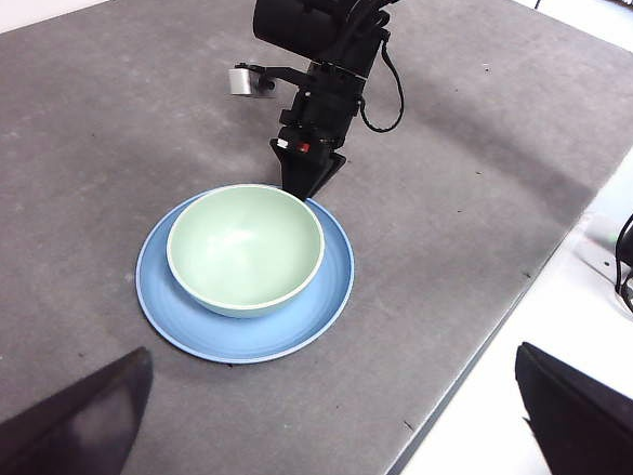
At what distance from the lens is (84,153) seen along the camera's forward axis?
1.922 feet

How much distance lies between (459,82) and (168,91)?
0.433m

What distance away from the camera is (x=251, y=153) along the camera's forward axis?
611 mm

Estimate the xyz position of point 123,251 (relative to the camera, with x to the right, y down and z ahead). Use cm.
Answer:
(-19.1, 1.4, 49.9)

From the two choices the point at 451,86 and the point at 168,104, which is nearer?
the point at 168,104

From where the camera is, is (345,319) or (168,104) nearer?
(345,319)

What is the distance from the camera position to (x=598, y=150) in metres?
0.679

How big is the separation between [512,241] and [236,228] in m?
0.308

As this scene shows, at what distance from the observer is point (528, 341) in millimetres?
471

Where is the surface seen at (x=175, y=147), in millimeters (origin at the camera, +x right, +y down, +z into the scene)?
(-170, -109, 606)

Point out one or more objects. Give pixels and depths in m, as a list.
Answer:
- grey table (113,100): 0.655 m
- pale green bowl (247,250): 0.503 m
- blue plate (331,289): 0.476 m

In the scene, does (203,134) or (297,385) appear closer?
(297,385)

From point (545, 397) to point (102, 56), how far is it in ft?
2.512

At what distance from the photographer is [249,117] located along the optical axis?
659mm

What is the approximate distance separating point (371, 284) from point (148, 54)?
494mm

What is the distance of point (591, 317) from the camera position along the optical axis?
0.493 metres

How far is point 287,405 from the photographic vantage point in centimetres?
40.8

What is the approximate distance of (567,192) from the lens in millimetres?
615
